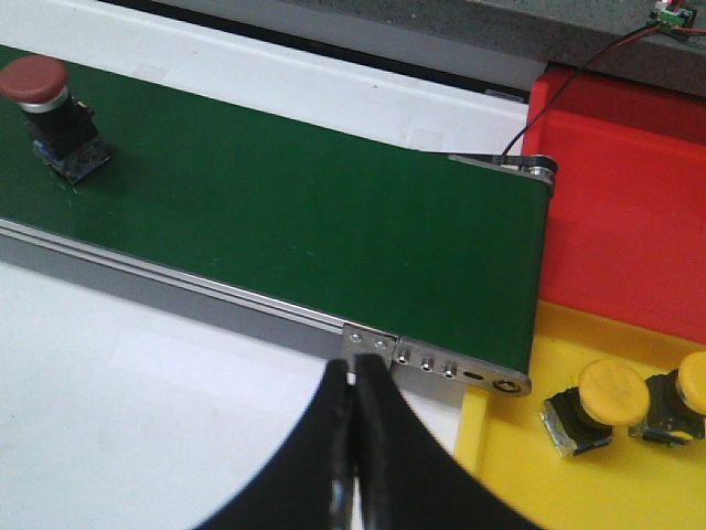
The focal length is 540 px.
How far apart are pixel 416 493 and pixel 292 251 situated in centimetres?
28.8

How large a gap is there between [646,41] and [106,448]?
50.4 centimetres

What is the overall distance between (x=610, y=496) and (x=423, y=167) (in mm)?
245

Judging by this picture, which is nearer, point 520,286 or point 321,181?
point 520,286

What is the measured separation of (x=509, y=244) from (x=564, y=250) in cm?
10.6

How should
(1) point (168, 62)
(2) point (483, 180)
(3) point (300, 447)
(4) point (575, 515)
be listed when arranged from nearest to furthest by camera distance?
(3) point (300, 447)
(4) point (575, 515)
(2) point (483, 180)
(1) point (168, 62)

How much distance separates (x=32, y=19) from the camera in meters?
0.57

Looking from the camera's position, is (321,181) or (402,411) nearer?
(402,411)

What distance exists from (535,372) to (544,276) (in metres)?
0.08

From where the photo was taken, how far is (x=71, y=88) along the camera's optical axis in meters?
0.42

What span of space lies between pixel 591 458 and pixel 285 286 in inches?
8.93

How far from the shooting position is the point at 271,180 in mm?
380

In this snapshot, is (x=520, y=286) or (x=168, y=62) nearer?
(x=520, y=286)

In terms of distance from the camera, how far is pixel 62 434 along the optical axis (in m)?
0.35

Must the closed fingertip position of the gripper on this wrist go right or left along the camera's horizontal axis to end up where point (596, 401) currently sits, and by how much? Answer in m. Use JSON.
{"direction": "right", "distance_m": 0.132}

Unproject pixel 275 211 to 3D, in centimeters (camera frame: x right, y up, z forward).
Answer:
(-5.0, 2.7, 36.6)

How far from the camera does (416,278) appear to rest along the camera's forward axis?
34.3cm

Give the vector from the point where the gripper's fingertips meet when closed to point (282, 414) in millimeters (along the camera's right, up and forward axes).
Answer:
(-47, -76, 246)

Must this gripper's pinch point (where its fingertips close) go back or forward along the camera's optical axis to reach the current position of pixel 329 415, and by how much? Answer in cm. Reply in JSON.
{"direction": "back", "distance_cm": 3.0}

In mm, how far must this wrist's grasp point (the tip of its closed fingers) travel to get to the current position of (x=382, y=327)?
208

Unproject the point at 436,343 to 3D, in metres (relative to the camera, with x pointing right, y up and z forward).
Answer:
(0.051, -0.054, 0.319)

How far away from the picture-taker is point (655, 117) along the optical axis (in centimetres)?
50.6

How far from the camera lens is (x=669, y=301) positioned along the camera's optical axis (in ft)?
1.37

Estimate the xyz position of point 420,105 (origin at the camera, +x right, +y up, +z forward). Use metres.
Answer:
(0.069, 0.142, 0.528)

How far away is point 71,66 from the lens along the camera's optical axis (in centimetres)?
43.1

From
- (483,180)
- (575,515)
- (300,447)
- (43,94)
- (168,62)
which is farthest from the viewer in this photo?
(168,62)

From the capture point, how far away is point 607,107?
1.680ft
